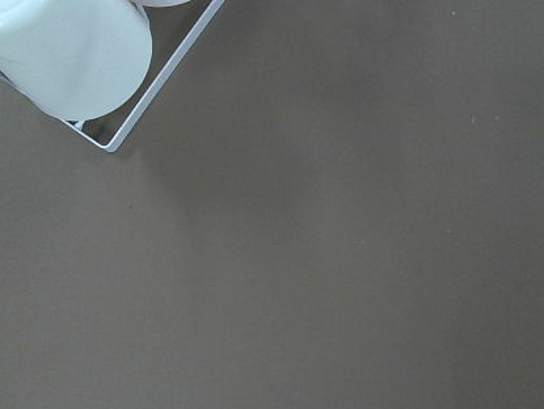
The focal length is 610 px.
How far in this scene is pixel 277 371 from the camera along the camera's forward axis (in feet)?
1.27

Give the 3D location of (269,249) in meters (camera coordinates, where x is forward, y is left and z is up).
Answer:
(0.395, 0.002, -0.029)

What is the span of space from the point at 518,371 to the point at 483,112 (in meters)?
0.17

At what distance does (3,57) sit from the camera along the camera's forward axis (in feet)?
0.89

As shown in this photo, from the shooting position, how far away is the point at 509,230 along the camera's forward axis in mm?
389

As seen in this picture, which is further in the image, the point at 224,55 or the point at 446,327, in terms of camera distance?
the point at 224,55

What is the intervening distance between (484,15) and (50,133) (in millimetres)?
300

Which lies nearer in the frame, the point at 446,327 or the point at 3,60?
the point at 3,60

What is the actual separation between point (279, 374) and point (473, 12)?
268 millimetres

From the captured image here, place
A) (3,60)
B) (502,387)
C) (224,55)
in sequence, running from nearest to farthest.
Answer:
1. (3,60)
2. (502,387)
3. (224,55)

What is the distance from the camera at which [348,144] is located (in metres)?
0.40

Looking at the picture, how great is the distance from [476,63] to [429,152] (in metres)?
0.07

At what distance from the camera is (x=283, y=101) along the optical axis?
1.326 ft

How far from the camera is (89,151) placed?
40.7cm

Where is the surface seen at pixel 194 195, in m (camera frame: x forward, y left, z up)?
(0.401, 0.051, 0.006)

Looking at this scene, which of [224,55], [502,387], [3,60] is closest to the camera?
[3,60]

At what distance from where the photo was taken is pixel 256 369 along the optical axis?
38.7 centimetres

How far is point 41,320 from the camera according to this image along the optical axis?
1.302 feet

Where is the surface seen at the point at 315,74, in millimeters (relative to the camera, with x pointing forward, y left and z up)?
(405, -29, 87)

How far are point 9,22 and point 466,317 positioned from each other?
30.4 cm

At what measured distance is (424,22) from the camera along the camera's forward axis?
40.5cm

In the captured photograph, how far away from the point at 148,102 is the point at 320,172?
0.12 m

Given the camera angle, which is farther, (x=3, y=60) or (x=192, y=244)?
(x=192, y=244)
